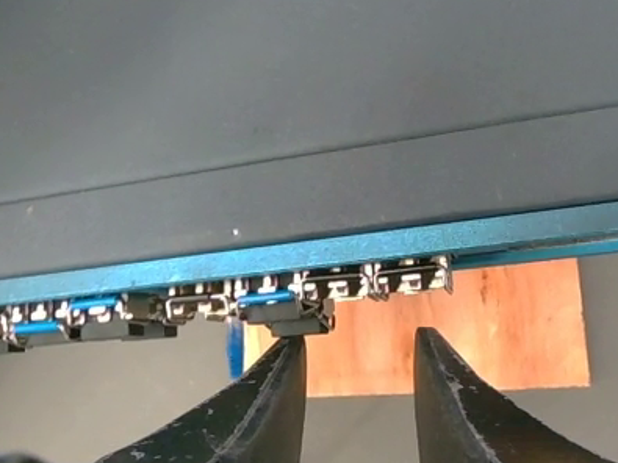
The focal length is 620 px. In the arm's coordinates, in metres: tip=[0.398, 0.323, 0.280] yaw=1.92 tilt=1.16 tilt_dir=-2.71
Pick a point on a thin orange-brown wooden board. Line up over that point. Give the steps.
Thin orange-brown wooden board: pixel (512, 321)
Spot straight below the gripper: (360, 340)
Offset right in the picture ≈ 0.047 m
Offset up in the picture ≈ 0.046 m
Picture right, in the arm's axes = (cos(yaw), sin(yaw)) = (cos(1.92), sin(1.92)) = (-0.342, 0.940)
Picture up, in the arm's axes = (-sin(yaw), cos(yaw)) = (-0.940, -0.342)
Move = offset right × picture right + offset up × picture up = 0.047 × (-0.342, 0.940) + 0.046 × (-0.940, -0.342) = (-0.059, 0.028) m
New position = tip + move = (0.398, 0.323) + (-0.059, 0.028) = (0.339, 0.351) m
Distance to move = √((-0.059)² + 0.028²) = 0.065 m
Lined up already (within 0.02 m)? 0.065 ≥ 0.02, so no
